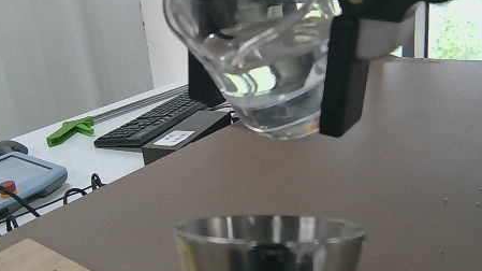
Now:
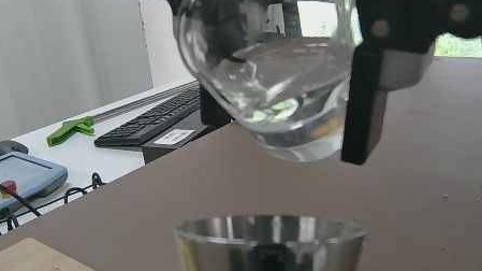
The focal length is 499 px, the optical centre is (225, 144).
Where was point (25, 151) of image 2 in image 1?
[24, 151]
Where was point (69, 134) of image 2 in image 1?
[69, 135]
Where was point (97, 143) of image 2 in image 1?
[97, 144]
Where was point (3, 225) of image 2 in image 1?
[2, 225]
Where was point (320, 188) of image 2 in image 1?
[320, 191]
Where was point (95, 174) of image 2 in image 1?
[94, 175]
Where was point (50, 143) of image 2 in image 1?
[51, 143]
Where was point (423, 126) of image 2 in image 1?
[423, 129]
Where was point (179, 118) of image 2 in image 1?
[179, 119]
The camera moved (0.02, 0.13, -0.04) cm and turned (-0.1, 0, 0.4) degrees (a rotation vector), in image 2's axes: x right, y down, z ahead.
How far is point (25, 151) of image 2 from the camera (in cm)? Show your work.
In image 1: (24, 151)
Lens distortion: small
Corrected for the turn = (24, 151) rotated by (0.1, 0, -0.4) degrees = (24, 152)
Shift in x = 24 - 25 = -1 px, too small to triangulate
Depth: about 113.4 cm
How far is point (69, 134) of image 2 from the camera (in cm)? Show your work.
In image 1: (69, 135)
Lens distortion: small
Corrected for the turn = (69, 135) rotated by (0.1, 0, -0.4) degrees = (69, 135)
Shift in y = 135 - 134 = 1 px, too small to triangulate
Depth: about 126.1 cm
